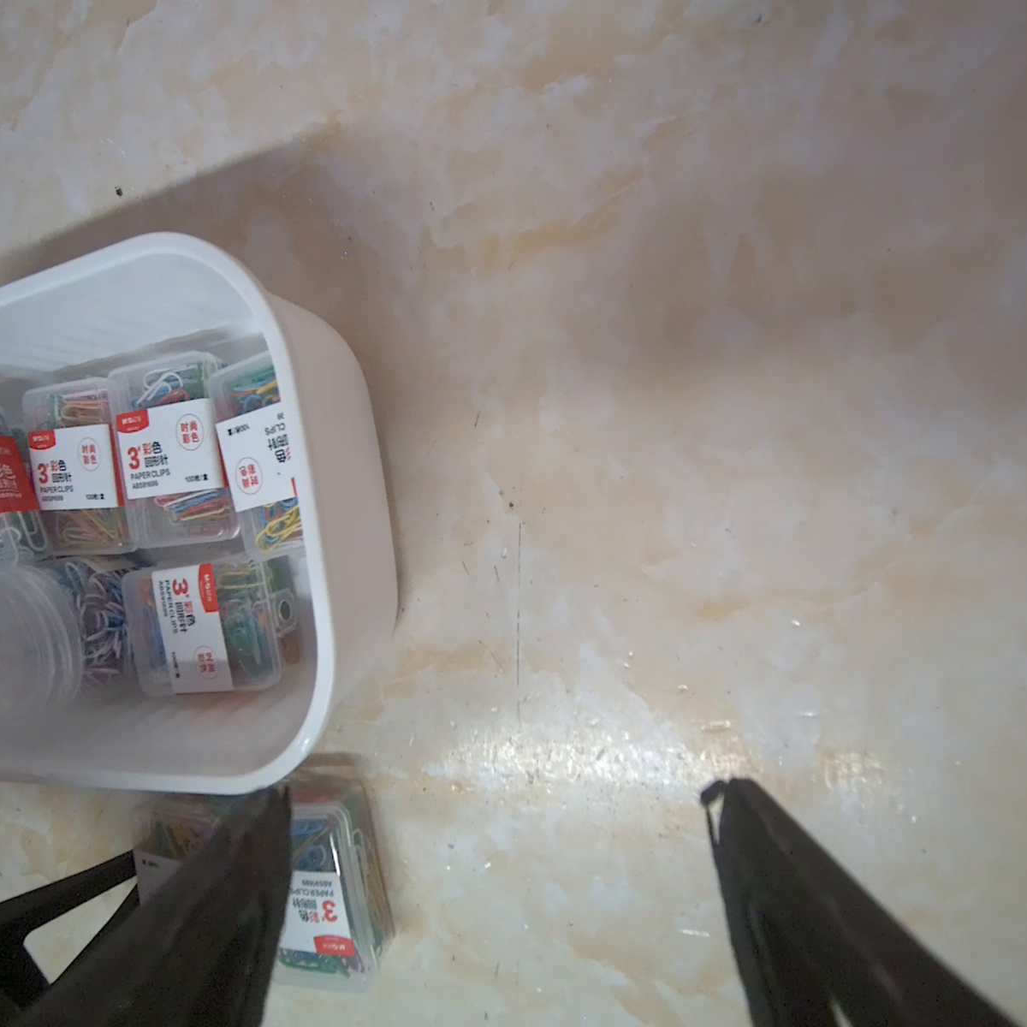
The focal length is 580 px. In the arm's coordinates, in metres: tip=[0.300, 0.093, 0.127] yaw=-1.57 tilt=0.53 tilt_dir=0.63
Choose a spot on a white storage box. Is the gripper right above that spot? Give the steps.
White storage box: at (69, 270)
Going straight down, the gripper lands at: (607, 641)
Gap right in the image ≈ -0.163 m
Gap up in the image ≈ 0.117 m
Image right, in the arm's axes = (cos(yaw), sin(yaw)) = (cos(-1.57), sin(-1.57)) = (0.001, -1.000)
Image up, in the arm's axes = (-sin(yaw), cos(yaw)) = (1.000, 0.001)
Move = gap right × image right + gap up × image up = -0.163 × (0.001, -1.000) + 0.117 × (1.000, 0.001) = (0.117, 0.163) m
Target = tip + move = (0.300, 0.093) + (0.117, 0.163) = (0.417, 0.256) m
Length of the move = √(0.117² + 0.163²) = 0.201 m
Lined up (within 0.02 m)? 0.201 ≥ 0.02, so no
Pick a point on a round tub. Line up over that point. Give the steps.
Round tub: at (16, 650)
Going straight down, the gripper lands at: (607, 641)
Gap right in the image ≈ -0.226 m
Gap up in the image ≈ -0.010 m
Image right, in the arm's axes = (cos(yaw), sin(yaw)) = (cos(-1.57), sin(-1.57)) = (0.001, -1.000)
Image up, in the arm's axes = (-sin(yaw), cos(yaw)) = (1.000, 0.001)
Move = gap right × image right + gap up × image up = -0.226 × (0.001, -1.000) + (-0.010) × (1.000, 0.001) = (-0.010, 0.226) m
Target = tip + move = (0.300, 0.093) + (-0.010, 0.226) = (0.290, 0.319) m
Length of the move = √((-0.010)² + 0.226²) = 0.226 m
Lined up before moving (within 0.02 m)? 0.226 ≥ 0.02, so no
